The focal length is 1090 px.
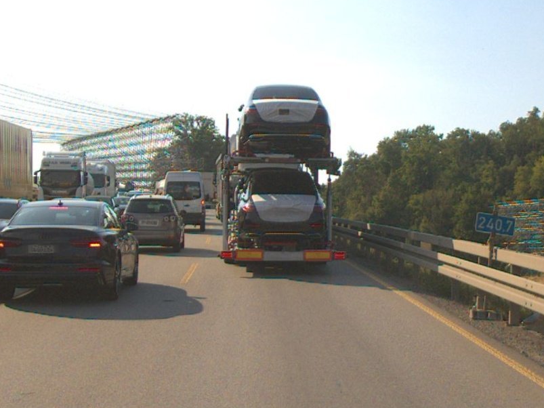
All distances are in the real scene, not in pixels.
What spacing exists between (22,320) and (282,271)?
9.28 meters

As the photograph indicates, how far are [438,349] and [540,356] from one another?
3.50 ft

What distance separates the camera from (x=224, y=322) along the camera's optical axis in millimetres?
13685

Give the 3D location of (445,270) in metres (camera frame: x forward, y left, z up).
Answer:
(17.40, -2.77, -1.00)

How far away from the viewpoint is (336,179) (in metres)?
25.4

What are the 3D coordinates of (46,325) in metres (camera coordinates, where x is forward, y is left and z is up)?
(13.29, 2.72, -1.40)

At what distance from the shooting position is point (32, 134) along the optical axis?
43.5 meters

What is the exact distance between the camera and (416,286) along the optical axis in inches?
778

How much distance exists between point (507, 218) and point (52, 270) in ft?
20.7

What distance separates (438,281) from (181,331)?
7.76 meters

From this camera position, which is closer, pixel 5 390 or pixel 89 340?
pixel 5 390

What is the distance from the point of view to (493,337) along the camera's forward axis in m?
12.3

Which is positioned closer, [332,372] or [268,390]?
[268,390]

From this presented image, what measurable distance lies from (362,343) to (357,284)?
798cm

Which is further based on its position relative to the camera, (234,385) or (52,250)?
(52,250)

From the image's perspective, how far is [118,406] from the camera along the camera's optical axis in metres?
8.14

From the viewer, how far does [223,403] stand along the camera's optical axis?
27.5 feet

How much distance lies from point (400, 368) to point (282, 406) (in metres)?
2.24

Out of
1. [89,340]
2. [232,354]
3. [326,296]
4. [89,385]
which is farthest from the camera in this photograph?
[326,296]

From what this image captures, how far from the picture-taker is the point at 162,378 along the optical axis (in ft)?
30.4

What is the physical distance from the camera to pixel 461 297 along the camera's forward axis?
18.2m

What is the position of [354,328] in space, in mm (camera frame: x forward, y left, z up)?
(13174, -1000, -1426)

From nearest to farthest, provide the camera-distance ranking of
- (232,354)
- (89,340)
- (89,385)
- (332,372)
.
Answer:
(89,385)
(332,372)
(232,354)
(89,340)
